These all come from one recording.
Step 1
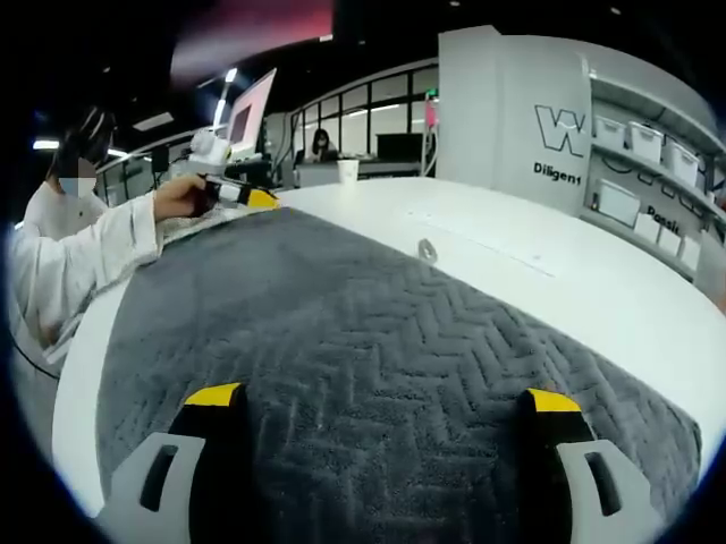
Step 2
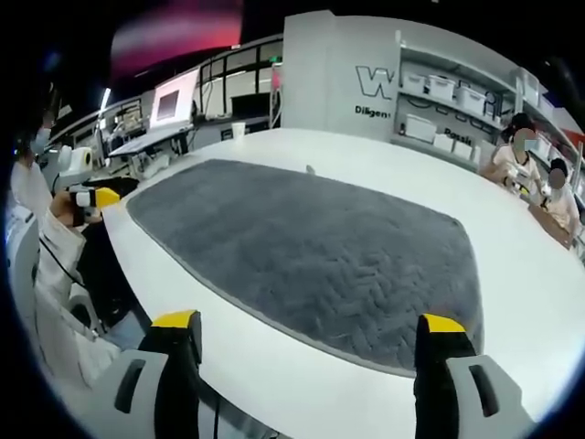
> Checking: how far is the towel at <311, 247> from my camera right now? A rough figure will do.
About 0.24 m.
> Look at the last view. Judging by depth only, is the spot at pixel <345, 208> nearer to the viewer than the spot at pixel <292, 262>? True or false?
False
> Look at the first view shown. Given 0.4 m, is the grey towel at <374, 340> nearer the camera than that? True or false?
True
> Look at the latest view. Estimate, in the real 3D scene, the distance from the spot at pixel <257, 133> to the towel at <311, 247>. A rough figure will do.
Just about 1.02 m.
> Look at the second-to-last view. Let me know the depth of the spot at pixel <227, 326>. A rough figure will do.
0.15 m, roughly.
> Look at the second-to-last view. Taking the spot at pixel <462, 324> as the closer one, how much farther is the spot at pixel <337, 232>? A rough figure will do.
Just about 0.16 m.
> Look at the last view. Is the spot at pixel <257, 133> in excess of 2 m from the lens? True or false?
False
